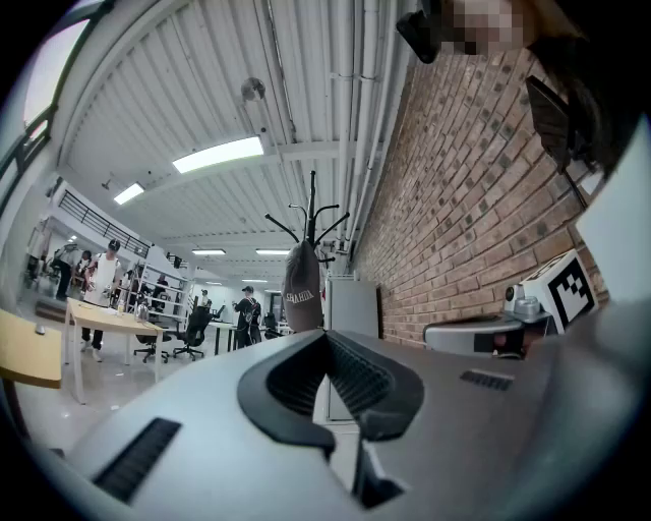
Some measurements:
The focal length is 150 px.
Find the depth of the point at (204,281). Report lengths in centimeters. 448
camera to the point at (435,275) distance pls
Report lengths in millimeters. 708
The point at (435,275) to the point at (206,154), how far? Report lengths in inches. 87
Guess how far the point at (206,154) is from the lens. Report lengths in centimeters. 117
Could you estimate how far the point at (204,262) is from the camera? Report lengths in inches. 166
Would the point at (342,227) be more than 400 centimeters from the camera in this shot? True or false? false
